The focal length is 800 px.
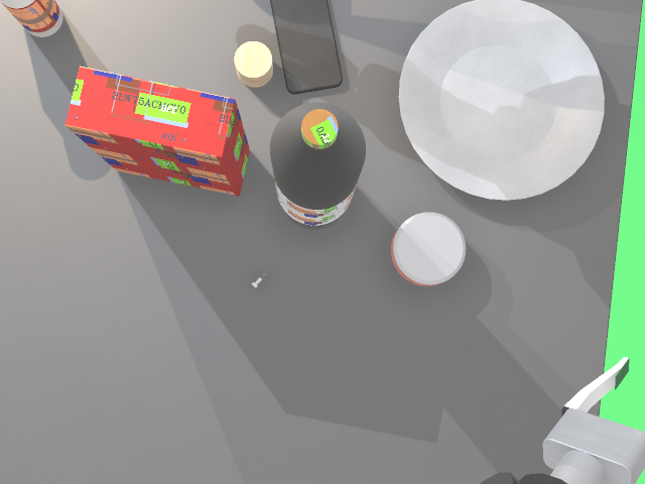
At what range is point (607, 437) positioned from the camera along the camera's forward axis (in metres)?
0.72

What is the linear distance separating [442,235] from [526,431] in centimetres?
25.2

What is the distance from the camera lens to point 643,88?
6.035 feet

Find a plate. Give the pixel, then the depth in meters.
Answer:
(501, 99), 0.977 meters

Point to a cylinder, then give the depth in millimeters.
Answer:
[254, 64], 941 millimeters

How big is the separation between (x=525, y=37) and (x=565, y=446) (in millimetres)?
511

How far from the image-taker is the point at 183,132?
75.3 centimetres

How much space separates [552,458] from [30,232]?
63.1cm

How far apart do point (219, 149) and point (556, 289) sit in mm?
454

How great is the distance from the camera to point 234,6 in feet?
3.24

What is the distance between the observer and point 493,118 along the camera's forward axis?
3.196 ft

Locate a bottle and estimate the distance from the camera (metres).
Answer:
[316,163], 0.689 metres

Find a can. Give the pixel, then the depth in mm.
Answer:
(428, 249), 922 mm

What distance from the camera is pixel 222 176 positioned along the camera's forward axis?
2.796ft

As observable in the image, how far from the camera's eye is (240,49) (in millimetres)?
943

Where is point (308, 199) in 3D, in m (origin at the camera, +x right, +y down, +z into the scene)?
(-0.013, -0.040, 0.745)

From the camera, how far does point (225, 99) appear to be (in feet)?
2.49

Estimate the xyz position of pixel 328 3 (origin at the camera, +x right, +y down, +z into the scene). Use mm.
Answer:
(7, -293, 983)
